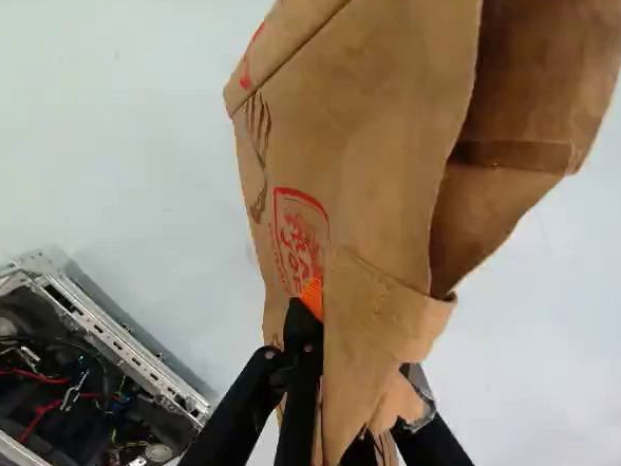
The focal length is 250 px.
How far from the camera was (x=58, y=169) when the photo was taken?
0.539 meters

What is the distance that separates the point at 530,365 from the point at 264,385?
93.4 centimetres

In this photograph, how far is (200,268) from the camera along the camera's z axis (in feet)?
1.938

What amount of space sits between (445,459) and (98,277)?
28.49 inches

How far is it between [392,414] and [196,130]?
57.9 cm

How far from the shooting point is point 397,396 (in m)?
0.089

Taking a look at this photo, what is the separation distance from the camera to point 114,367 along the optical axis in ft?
1.692

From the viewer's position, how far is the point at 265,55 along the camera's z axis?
13.2 centimetres

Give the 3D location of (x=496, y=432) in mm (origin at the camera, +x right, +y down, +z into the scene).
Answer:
(607, 650, 738)

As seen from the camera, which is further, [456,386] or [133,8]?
[456,386]

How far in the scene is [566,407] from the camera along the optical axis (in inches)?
28.58

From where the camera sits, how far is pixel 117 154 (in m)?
0.537

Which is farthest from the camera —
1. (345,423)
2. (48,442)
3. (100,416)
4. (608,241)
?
(608,241)

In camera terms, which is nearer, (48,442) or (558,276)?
(48,442)

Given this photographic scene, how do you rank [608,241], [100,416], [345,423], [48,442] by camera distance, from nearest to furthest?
[345,423] → [48,442] → [100,416] → [608,241]

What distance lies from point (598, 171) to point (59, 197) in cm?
120.0

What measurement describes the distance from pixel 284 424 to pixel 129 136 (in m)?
0.619

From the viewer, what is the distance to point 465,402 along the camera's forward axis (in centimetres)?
70.2

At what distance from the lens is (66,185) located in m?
0.545

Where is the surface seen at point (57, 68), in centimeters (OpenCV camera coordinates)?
(-47.5, -30.9, 50.2)

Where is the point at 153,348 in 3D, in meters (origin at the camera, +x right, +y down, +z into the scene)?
(-0.382, 0.282, 0.618)

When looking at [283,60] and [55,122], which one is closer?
[283,60]

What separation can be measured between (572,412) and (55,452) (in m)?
1.349
